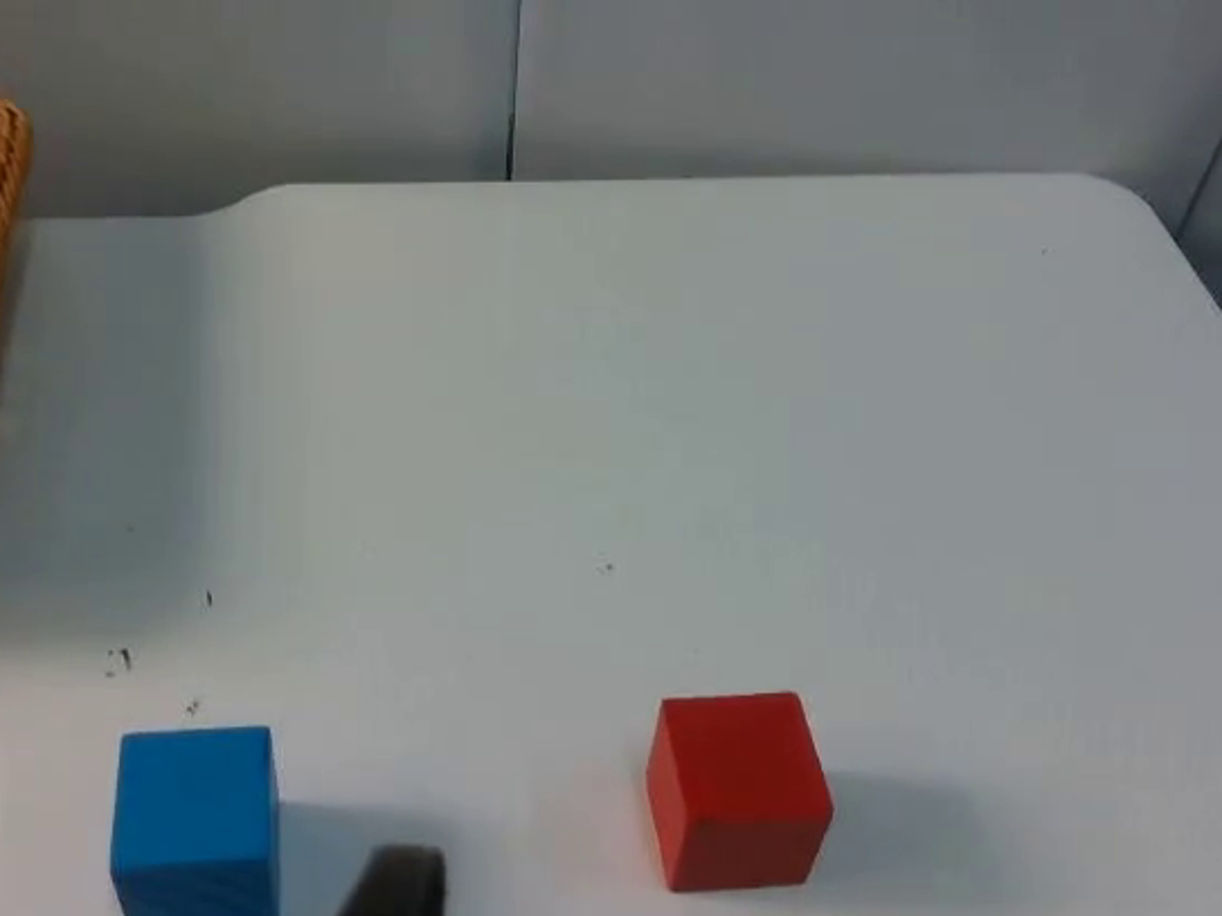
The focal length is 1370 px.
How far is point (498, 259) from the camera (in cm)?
71.3
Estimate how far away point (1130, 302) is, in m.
0.705
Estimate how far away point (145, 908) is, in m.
0.441
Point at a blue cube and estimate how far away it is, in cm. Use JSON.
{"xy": [194, 824], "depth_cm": 43.0}
